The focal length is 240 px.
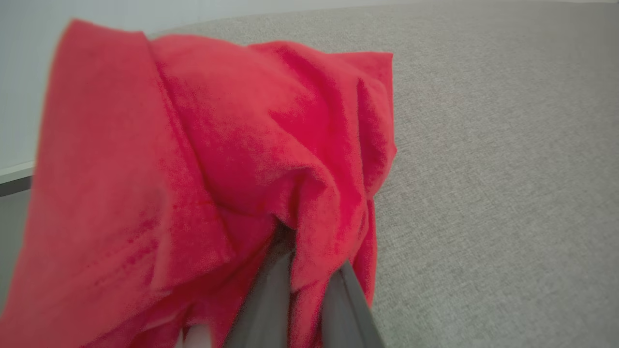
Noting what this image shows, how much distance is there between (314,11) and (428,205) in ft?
0.635

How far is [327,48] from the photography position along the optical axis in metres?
0.171

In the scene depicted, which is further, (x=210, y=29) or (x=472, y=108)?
(x=210, y=29)

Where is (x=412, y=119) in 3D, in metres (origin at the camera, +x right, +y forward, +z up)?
(0.065, 0.143, 0.046)

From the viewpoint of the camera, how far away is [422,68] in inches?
6.39

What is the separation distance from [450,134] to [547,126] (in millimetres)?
72

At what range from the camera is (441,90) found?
0.154 meters

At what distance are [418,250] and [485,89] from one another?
0.438 ft

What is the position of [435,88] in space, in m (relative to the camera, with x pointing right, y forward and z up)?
(0.087, 0.155, 0.071)

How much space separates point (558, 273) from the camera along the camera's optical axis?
0.107 metres

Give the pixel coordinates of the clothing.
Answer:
(193, 145)

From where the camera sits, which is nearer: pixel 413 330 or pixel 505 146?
pixel 413 330

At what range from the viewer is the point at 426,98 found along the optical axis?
0.151 metres

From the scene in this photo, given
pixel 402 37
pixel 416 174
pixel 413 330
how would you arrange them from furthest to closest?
pixel 402 37, pixel 416 174, pixel 413 330

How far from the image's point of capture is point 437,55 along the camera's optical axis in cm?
17.0

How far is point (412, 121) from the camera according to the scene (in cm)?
14.2

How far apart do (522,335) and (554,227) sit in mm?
61

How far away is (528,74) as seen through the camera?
169 millimetres
